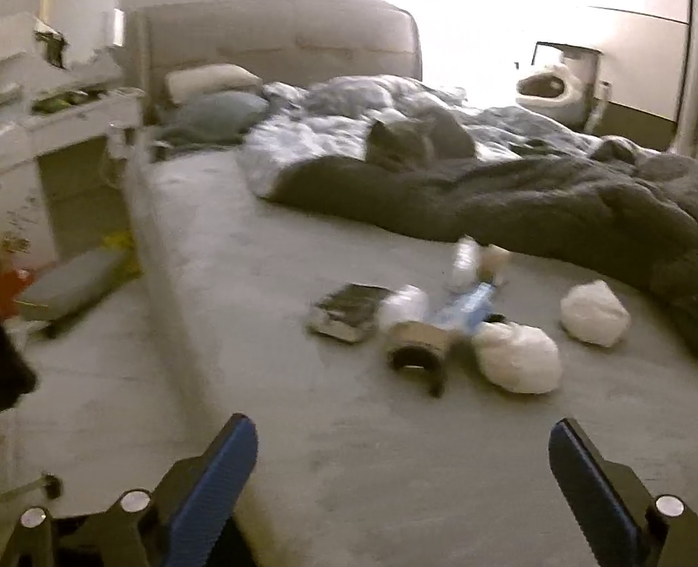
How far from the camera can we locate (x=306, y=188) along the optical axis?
0.605m

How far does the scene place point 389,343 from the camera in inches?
11.94

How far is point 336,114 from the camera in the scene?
1.493m

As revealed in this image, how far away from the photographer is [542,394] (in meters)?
0.278

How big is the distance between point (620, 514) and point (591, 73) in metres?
2.428

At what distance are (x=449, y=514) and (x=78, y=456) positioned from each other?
34.30 inches

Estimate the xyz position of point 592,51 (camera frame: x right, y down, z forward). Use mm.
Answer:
(1299, -1344, 1683)

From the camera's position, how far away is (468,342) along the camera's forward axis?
1.106ft

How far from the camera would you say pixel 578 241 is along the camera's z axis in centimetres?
44.0

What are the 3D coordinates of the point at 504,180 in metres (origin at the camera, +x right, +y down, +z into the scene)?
(0.238, -0.163, 0.580)

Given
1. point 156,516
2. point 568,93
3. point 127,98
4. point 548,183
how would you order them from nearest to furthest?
point 156,516 → point 548,183 → point 127,98 → point 568,93

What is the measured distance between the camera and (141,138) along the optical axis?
134.1 centimetres

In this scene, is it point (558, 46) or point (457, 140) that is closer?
point (457, 140)

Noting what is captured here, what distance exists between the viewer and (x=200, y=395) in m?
0.364

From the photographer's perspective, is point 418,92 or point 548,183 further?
point 418,92

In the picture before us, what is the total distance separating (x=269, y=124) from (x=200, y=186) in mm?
436

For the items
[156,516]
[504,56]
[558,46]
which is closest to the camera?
[156,516]

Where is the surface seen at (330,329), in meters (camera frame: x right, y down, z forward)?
(-0.016, 0.040, 0.348)

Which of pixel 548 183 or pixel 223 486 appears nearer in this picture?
pixel 223 486

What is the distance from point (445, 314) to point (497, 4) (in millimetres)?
2749

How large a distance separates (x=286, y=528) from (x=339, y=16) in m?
2.164

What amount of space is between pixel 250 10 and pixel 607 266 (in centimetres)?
185.5

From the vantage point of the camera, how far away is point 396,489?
222 millimetres
